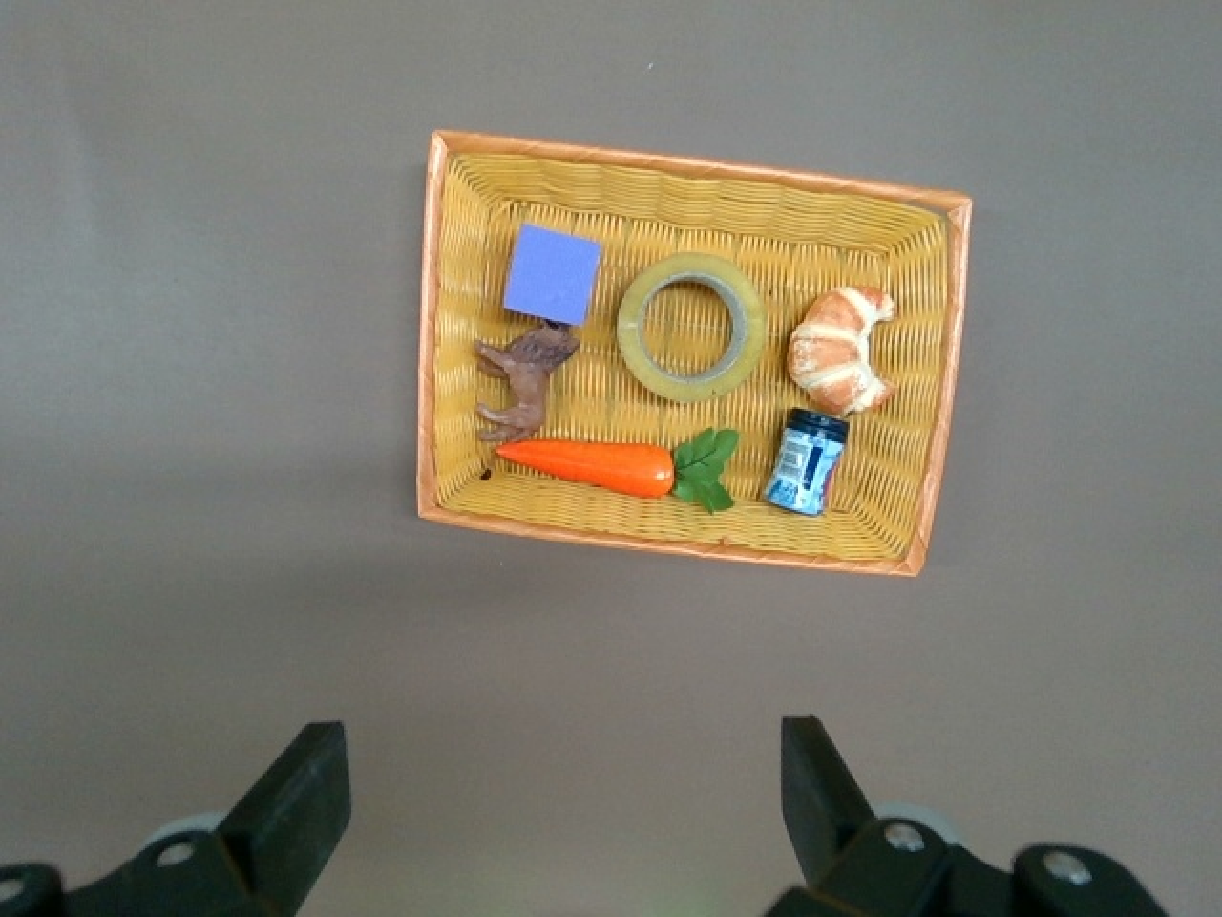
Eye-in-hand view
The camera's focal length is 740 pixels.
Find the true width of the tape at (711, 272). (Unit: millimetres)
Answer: 110mm
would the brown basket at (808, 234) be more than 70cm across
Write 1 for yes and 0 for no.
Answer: 0
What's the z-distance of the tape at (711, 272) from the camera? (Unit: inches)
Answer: 21.6in
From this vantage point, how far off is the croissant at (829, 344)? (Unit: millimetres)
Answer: 558mm
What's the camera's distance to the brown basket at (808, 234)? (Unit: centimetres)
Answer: 57.8cm
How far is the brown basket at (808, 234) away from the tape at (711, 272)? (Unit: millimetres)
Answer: 94mm
